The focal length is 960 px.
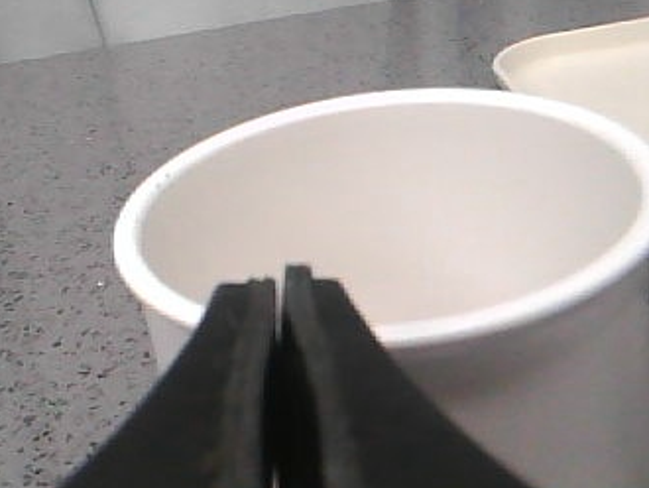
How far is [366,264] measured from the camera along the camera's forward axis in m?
0.214

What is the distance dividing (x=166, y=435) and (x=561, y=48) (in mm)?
413

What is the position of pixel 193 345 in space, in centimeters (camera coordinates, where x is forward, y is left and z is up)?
(10.1, 1.4, -1.0)

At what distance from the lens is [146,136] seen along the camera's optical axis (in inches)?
18.12

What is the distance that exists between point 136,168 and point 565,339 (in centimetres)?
31.7

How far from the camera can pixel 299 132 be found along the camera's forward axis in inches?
8.22

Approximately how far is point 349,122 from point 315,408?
0.127 m

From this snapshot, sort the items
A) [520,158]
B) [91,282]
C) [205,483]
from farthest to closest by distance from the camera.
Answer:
[91,282] > [520,158] > [205,483]

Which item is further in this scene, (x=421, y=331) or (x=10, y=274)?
(x=10, y=274)

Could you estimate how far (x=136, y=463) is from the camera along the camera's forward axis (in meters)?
0.077

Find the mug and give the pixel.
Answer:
[433, 304]

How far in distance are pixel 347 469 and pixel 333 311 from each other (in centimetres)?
3.6

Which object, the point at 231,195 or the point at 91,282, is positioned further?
the point at 91,282

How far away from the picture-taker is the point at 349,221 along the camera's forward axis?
213 mm

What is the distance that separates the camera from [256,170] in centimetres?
20.5

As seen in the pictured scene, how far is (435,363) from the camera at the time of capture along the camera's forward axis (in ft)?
0.428

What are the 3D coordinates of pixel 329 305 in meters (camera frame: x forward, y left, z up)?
(0.113, -0.001, -0.007)

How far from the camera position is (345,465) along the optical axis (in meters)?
0.077
